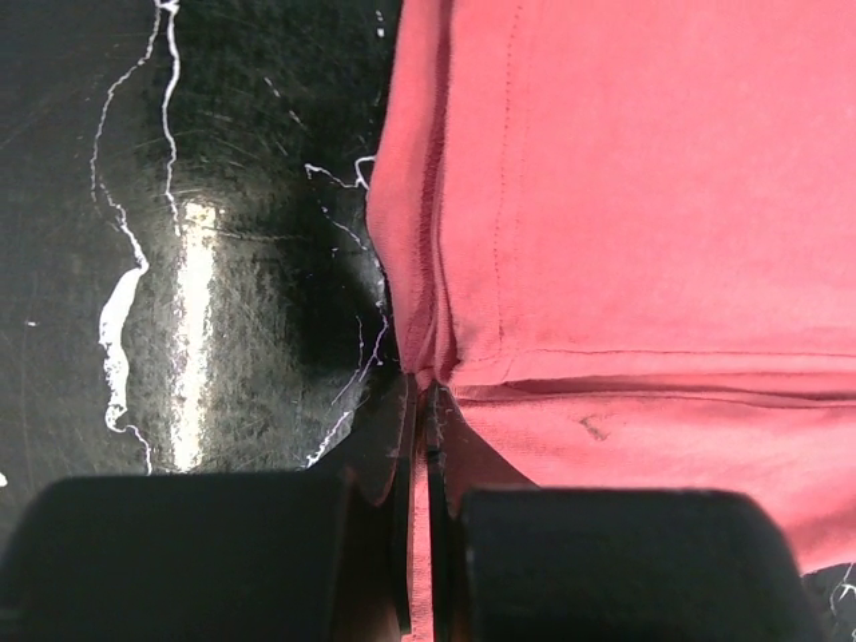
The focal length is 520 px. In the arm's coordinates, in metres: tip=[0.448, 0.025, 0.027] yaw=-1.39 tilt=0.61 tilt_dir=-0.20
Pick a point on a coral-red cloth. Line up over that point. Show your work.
Coral-red cloth: at (613, 194)
Going straight down, the gripper lands at: (414, 377)
Gap right in the picture ≈ 0.061 m
Gap up in the picture ≈ 0.054 m
Picture right, in the arm's axes = (cos(yaw), sin(yaw)) = (cos(-1.39), sin(-1.39)) = (0.180, -0.984)
Picture up, in the arm's axes = (-sin(yaw), cos(yaw)) = (0.984, 0.180)
Move = gap right * picture right + gap up * picture up = 0.061 * (0.180, -0.984) + 0.054 * (0.984, 0.180) = (0.064, -0.050) m
Target = tip + move = (0.448, 0.025) + (0.064, -0.050) = (0.512, -0.025) m
Distance to move = sqrt(0.064^2 + (-0.050)^2) = 0.081 m
Lined up to begin with (within 0.02 m)? 0.081 >= 0.02, so no
